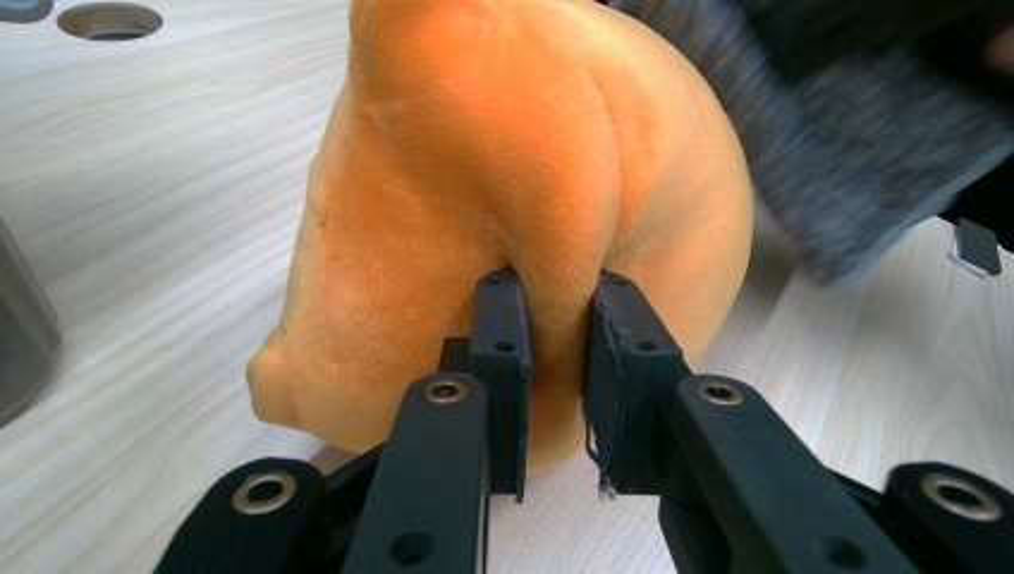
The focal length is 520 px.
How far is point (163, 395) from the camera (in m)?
0.16
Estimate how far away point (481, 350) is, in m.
0.08
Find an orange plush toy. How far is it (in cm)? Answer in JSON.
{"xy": [529, 149], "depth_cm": 9.0}
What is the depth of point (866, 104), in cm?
17.4
